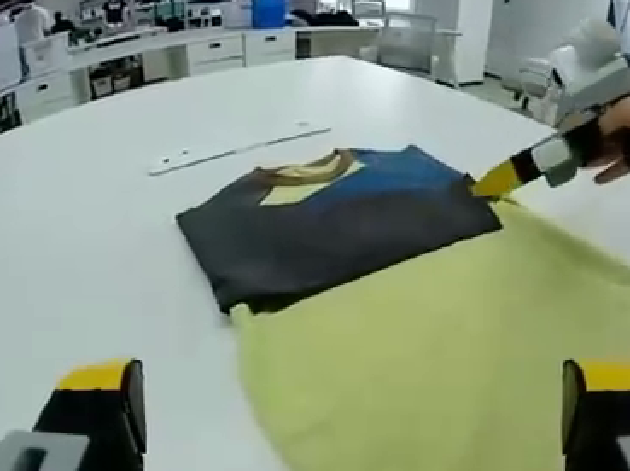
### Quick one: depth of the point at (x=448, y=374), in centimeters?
Depth: 21.1cm.

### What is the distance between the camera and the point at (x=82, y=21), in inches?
It's about 156.4in away.

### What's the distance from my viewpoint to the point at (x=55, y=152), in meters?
Its depth is about 0.544m.

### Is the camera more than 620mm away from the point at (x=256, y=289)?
no

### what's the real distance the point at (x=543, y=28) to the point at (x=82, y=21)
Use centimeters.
Close to 662.7cm.

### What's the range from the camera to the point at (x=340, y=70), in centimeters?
93.8cm or so.

